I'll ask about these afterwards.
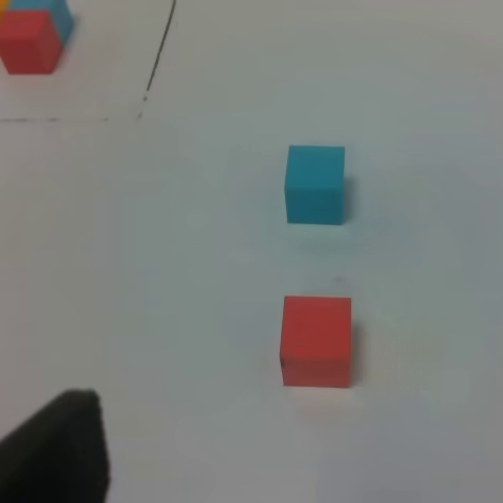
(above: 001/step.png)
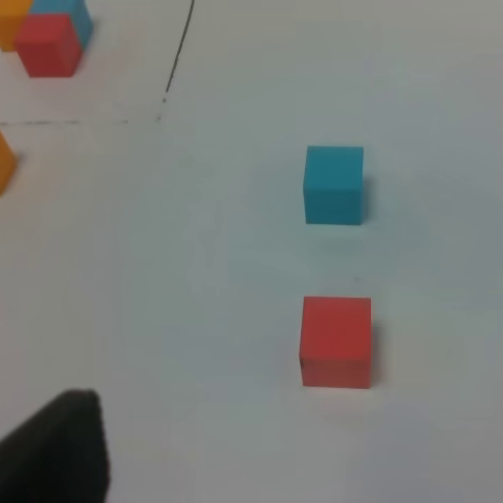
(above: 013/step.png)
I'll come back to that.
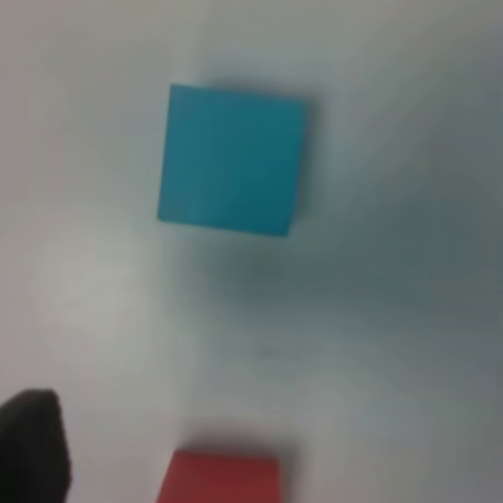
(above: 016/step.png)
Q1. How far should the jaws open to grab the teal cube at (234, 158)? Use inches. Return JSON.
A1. {"estimate_in": 1.6}

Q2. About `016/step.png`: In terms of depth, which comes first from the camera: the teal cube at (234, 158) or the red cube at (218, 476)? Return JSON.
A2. {"estimate": "teal cube"}

